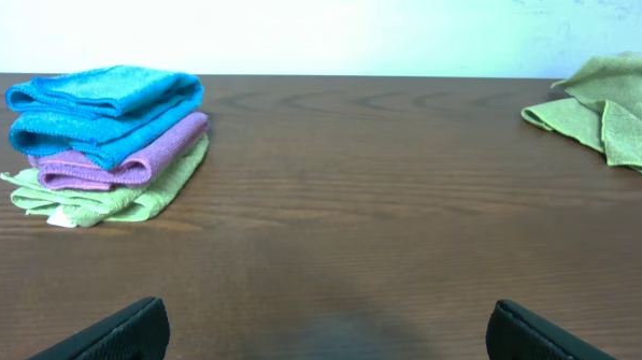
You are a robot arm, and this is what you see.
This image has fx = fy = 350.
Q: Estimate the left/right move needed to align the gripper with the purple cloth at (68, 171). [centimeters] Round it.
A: 21 to the left
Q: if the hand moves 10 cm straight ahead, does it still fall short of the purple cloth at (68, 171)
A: yes
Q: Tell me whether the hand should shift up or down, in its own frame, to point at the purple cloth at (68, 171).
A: down
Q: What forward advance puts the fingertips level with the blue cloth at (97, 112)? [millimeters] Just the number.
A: 213
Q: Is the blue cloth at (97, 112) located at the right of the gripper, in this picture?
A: no
